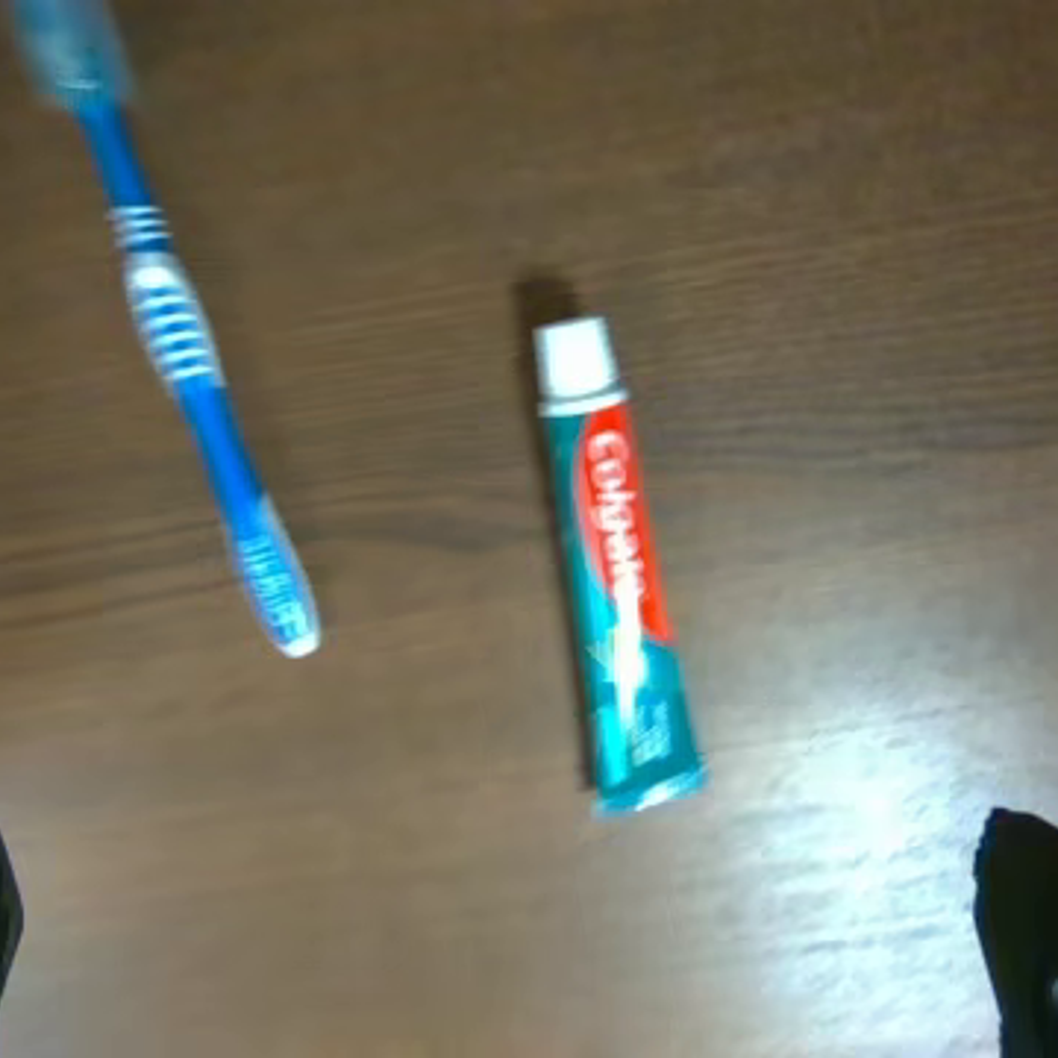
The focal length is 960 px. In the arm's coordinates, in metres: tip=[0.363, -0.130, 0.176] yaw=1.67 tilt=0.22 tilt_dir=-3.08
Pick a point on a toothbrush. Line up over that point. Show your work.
Toothbrush: at (265, 556)
Going straight down, the gripper lands at: (468, 519)
Offset right in the picture ≈ -0.056 m
Offset up in the picture ≈ -0.009 m
Picture right, in the arm's axes = (cos(yaw), sin(yaw)) = (cos(1.67), sin(1.67)) = (-0.099, 0.995)
Picture up, in the arm's axes = (-sin(yaw), cos(yaw)) = (-0.995, -0.099)
Move = offset right × picture right + offset up × picture up = -0.056 × (-0.099, 0.995) + (-0.009) × (-0.995, -0.099) = (0.014, -0.055) m
Target = tip + move = (0.363, -0.130) + (0.014, -0.055) = (0.377, -0.185) m
Distance to move = √(0.014² + (-0.055)²) = 0.057 m
Lined up already (within 0.02 m)? 0.057 ≥ 0.02, so no
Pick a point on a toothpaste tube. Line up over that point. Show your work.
Toothpaste tube: at (645, 759)
Going straight down, the gripper lands at: (468, 519)
Offset right in the picture ≈ 0.051 m
Offset up in the picture ≈ -0.069 m
Picture right, in the arm's axes = (cos(yaw), sin(yaw)) = (cos(1.67), sin(1.67)) = (-0.099, 0.995)
Picture up, in the arm's axes = (-sin(yaw), cos(yaw)) = (-0.995, -0.099)
Move = offset right × picture right + offset up × picture up = 0.051 × (-0.099, 0.995) + (-0.069) × (-0.995, -0.099) = (0.064, 0.058) m
Target = tip + move = (0.363, -0.130) + (0.064, 0.058) = (0.427, -0.072) m
Distance to move = √(0.064² + 0.058²) = 0.086 m
Lined up already (within 0.02 m)? 0.086 ≥ 0.02, so no
